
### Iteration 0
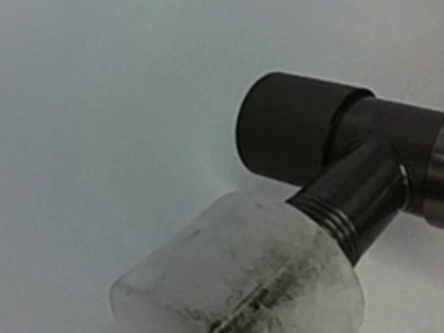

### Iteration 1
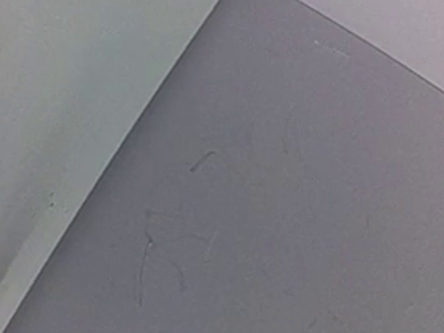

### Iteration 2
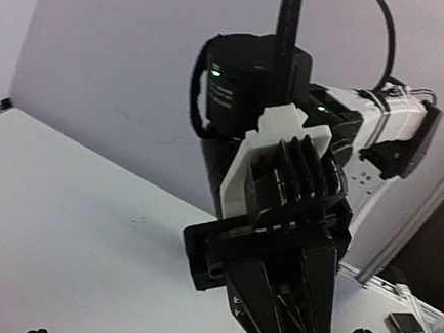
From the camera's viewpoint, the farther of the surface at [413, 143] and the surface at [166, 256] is the surface at [166, 256].
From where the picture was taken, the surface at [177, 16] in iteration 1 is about 67 cm away.
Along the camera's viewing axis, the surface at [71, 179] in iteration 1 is 65 cm out.
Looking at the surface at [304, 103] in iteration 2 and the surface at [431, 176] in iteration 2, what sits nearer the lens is the surface at [304, 103] in iteration 2.
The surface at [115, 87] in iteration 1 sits 60 cm from the camera.
